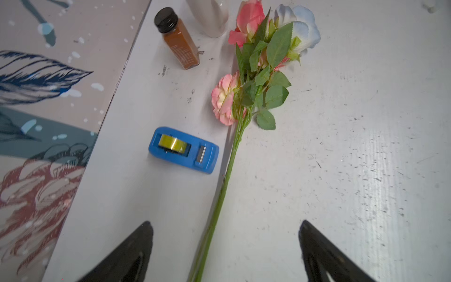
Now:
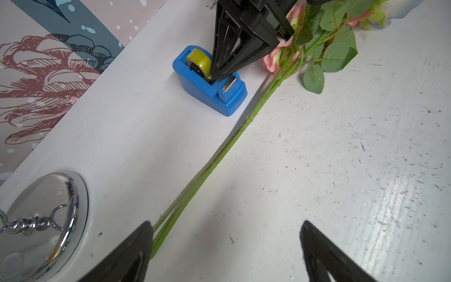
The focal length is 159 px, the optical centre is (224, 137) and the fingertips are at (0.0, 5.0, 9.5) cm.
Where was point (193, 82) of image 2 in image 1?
[171, 160]
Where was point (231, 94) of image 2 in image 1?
[206, 159]
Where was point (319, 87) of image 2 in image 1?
[272, 124]
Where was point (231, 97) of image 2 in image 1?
[207, 161]
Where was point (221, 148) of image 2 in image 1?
[215, 205]
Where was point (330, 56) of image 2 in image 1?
[270, 98]
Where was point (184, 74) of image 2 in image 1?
[161, 156]
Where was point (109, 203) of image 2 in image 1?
out of view
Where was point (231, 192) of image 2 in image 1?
[234, 241]
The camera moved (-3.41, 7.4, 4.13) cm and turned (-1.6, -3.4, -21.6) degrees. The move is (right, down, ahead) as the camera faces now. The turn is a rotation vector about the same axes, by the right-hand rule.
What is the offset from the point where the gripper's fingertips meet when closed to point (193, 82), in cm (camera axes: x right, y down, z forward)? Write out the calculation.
Match in image 1: (171, 160)
Lens distortion: small, but non-square pixels can throw off triangulation
Depth: about 23.6 cm
Right of the camera: about -4.7 cm
Down from the camera: about -7.7 cm
From the fingertips = (right, down, depth) - fingertips = (-4.7, -7.7, 23.6) - (0.0, 5.0, 9.5) = (-4.7, -12.7, 14.1) cm
Is that point where the fingertips would close? no
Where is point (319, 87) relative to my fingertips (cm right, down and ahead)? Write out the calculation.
Match in image 1: (272, 124)
Lens distortion: small
With the camera's turn undone = (272, 124) rotated by (1.6, 3.4, 21.6) degrees = (285, 140)
Disparity in y = 140 - 87 = 53 px
Pixels from centre = 140 - 137 = 3 px
Depth = (focal length * move down - pixels from centre * move ahead) / disparity = (159 * 7.4 - 3 * 4.13) / 53 = (1176.6 - 12.39) / 53 = 1164.21 / 53 = 22.0 cm
Right of the camera: about 13.1 cm
Down from the camera: about -6.5 cm
From the fingertips = (right, down, depth) - fingertips = (13.1, -6.5, 22.0) - (0.0, 5.0, 9.5) = (13.1, -11.5, 12.5) cm
Is that point where the fingertips would close? no
